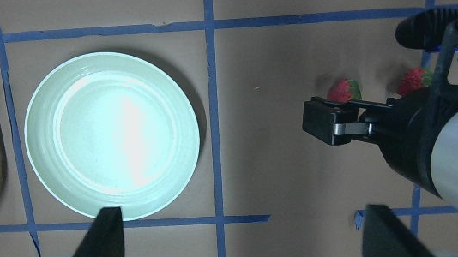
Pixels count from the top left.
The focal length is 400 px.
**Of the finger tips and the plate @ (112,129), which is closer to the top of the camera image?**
the plate @ (112,129)

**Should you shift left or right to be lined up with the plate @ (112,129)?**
left

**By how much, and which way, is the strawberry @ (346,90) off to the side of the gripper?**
right 124 mm

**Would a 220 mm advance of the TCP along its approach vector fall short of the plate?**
yes

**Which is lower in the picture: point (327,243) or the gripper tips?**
point (327,243)

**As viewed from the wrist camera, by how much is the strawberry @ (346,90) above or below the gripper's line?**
up 13 mm

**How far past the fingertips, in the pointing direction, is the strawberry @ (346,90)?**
about 278 mm

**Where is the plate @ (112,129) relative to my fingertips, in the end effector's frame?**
left 135 mm, down 37 mm, forward 302 mm

